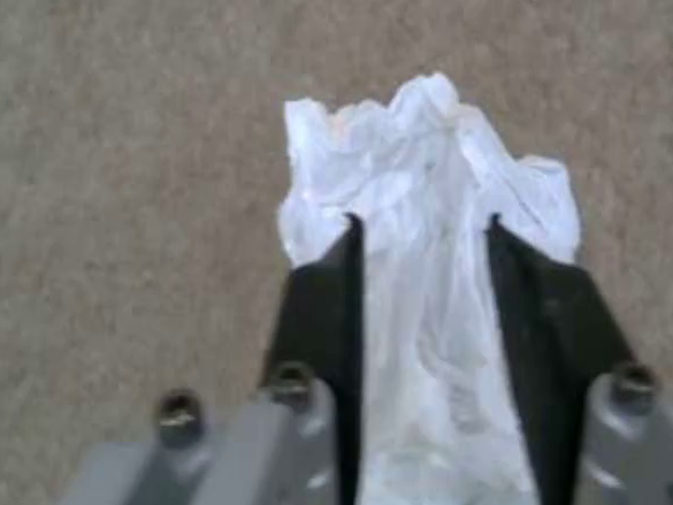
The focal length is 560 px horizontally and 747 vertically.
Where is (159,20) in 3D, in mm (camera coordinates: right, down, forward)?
(-65, -65, 215)

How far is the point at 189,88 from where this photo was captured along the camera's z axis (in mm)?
205

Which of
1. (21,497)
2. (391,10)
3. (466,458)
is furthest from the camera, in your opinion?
(391,10)

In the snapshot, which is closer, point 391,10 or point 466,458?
point 466,458

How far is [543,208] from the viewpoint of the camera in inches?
6.56

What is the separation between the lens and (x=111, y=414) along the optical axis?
17.5 cm

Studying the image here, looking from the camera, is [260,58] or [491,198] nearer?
[491,198]

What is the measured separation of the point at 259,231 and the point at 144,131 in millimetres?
52

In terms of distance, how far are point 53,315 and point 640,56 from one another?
0.207 meters

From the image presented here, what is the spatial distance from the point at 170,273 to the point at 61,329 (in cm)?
3.6

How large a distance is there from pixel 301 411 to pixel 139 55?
0.162m

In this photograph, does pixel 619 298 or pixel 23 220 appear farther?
pixel 23 220

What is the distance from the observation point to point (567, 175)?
179 millimetres

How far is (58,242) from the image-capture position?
0.636 ft

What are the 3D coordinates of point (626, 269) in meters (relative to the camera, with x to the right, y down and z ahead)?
(0.090, 0.004, 0.167)

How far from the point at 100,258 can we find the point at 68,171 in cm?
2.9

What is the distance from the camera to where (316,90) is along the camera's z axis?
0.652 feet

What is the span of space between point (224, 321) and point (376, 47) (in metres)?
0.090

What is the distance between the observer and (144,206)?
194mm

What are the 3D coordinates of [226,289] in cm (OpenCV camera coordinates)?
(-3.5, 0.9, 18.2)

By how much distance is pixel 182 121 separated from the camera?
20.2 cm

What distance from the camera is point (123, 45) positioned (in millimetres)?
214

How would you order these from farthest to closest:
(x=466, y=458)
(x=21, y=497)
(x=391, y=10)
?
(x=391, y=10), (x=21, y=497), (x=466, y=458)
